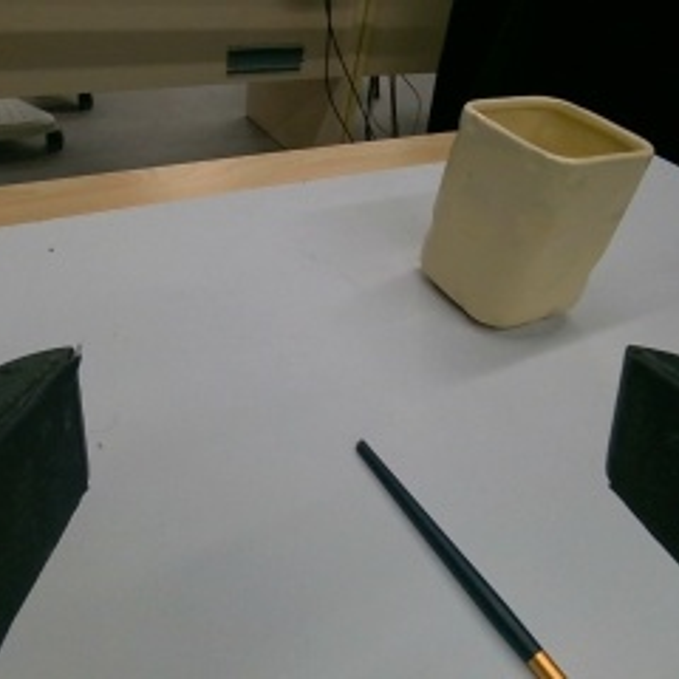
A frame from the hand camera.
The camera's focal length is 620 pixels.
Can I get the width of the cup?
a: 5.1cm
b: 10.0cm
=> b
How far from the cup at (533, 210) is the paintbrush at (454, 558)?
a: 4.8cm
b: 33.2cm
c: 9.1cm
d: 17.4cm
=> d
